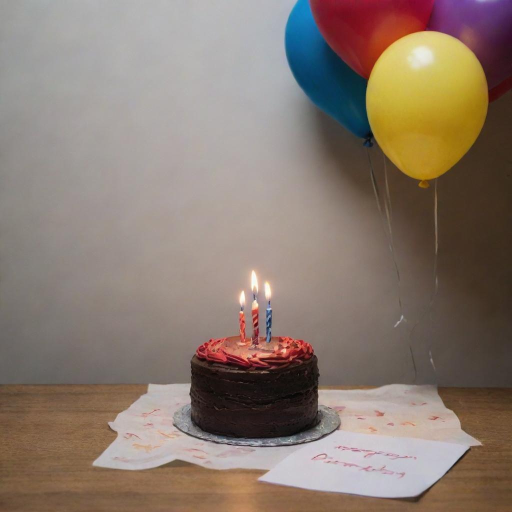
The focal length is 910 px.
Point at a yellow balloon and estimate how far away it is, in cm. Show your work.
Pixel: (426, 103)
Edges: (421, 185), (432, 33)
Span in the image = sqrt((432 - 421)**2 + (185 - 33)**2) = 152 px
Real span ~ 20.6 cm
Distance = focal length * real span / span in the image = 910 * 20.6 / 152 = 123.3 cm
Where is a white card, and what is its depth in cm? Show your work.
Pixel: (367, 464)
Edges: (260, 476), (466, 450)
Span in the image = sqrt((466 - 260)**2 + (476 - 450)**2) = 208 px
Real span ~ 27.4 cm
Distance = focal length * real span / span in the image = 910 * 27.4 / 208 = 119.9 cm
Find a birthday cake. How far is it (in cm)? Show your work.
Pixel: (255, 387)
Edges: (190, 387), (317, 386)
Span in the image = sqrt((317 - 190)**2 + (387 - 386)**2) = 127 px
Real span ~ 18.1 cm
Distance = focal length * real span / span in the image = 910 * 18.1 / 127 = 129.7 cm
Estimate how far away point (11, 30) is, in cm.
160.1
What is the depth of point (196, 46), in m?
1.607
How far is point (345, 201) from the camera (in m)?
1.631
